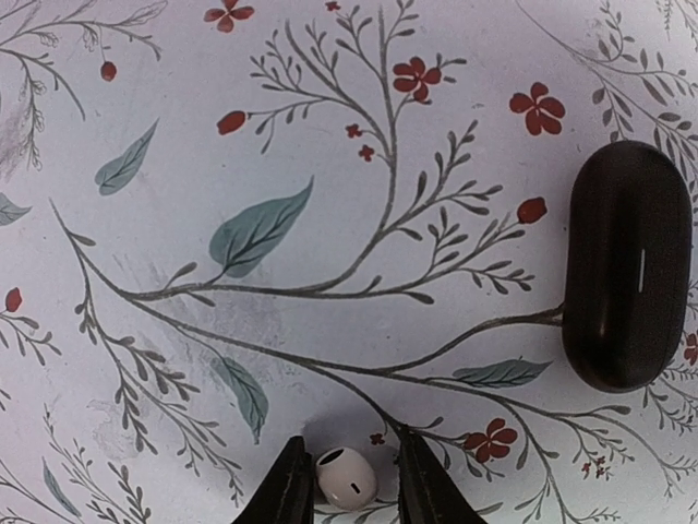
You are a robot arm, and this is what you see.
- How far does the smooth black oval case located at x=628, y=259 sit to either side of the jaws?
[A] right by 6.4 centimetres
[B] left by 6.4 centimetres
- A
